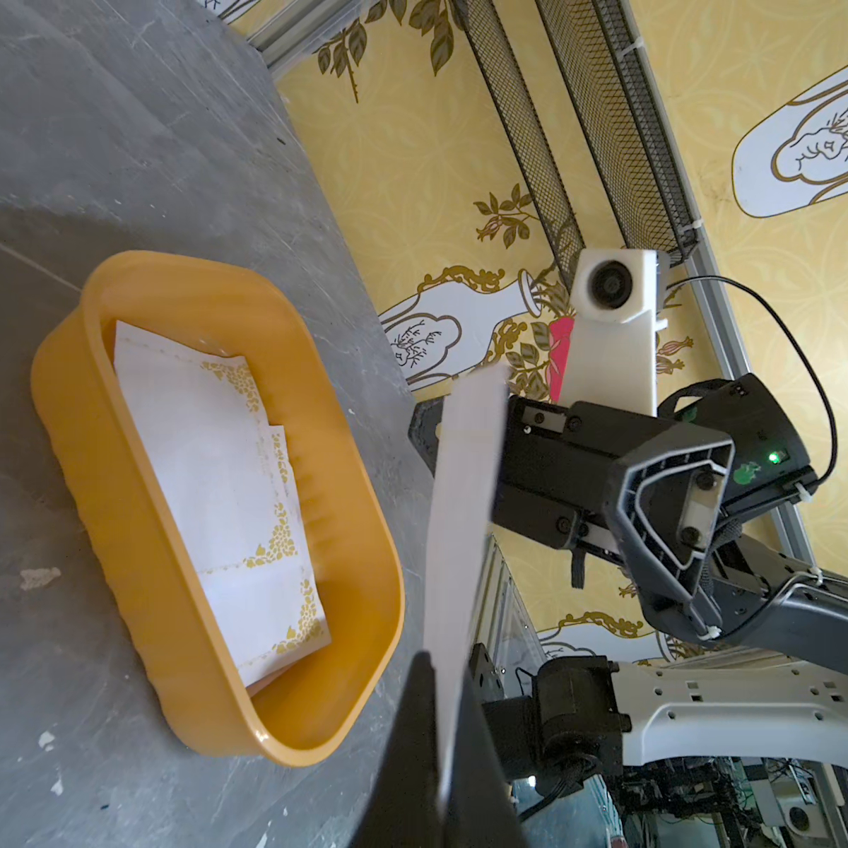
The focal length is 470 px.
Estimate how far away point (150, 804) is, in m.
0.206
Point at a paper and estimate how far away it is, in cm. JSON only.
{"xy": [215, 449], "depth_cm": 29.1}
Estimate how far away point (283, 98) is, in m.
0.643
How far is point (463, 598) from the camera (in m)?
0.078
